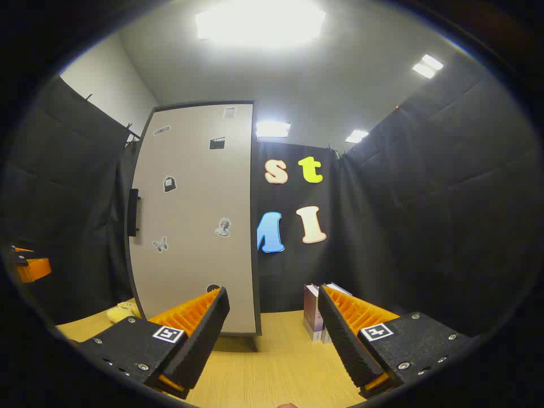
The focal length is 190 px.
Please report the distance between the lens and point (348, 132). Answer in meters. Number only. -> 2.880
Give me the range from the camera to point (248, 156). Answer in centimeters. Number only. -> 48.2
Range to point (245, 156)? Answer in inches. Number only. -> 18.9
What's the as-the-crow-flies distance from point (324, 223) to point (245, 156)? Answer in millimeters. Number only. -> 960
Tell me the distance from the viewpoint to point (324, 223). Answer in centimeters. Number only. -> 126.6
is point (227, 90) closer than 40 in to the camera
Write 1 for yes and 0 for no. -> 0
